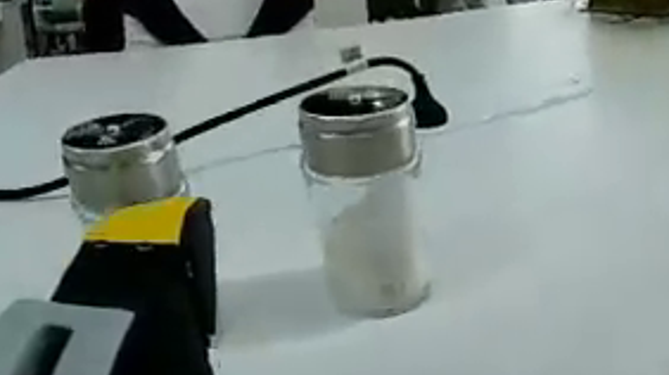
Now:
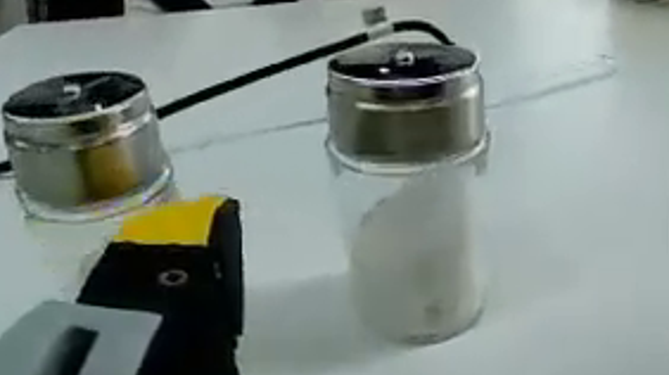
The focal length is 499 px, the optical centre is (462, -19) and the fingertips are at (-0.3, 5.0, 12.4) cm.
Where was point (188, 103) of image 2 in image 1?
[197, 131]
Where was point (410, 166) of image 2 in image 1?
[362, 179]
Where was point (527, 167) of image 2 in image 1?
[515, 174]
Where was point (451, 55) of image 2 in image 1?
[393, 99]
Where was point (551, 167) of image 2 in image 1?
[536, 174]
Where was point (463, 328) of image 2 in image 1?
[415, 304]
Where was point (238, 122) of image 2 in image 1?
[237, 146]
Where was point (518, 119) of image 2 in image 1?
[507, 133]
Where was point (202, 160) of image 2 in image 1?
[210, 176]
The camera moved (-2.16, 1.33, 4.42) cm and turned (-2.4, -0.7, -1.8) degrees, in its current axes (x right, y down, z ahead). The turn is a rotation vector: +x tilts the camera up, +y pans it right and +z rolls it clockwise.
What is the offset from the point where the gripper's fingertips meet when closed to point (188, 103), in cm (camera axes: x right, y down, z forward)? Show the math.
Same point in image 1: (197, 131)
Lens distortion: too large to triangulate
Depth ≈ 25.0 cm
Right of the camera ≈ -15.8 cm
Down from the camera ≈ 7.0 cm
Offset = (right, down, depth) − fingertips = (-15.8, 7.0, 25.0) − (-0.3, 5.0, 12.4) = (-15.5, 2.0, 12.6) cm
Between the fingers? no
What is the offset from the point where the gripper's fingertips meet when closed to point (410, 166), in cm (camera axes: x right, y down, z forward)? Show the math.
Same point in image 1: (362, 179)
Lens distortion: too large to triangulate
Depth ≈ 11.6 cm
Right of the camera ≈ -1.3 cm
Down from the camera ≈ 4.5 cm
Offset = (right, down, depth) − fingertips = (-1.3, 4.5, 11.6) − (-0.3, 5.0, 12.4) = (-1.0, -0.5, -0.8) cm
Between the fingers? yes
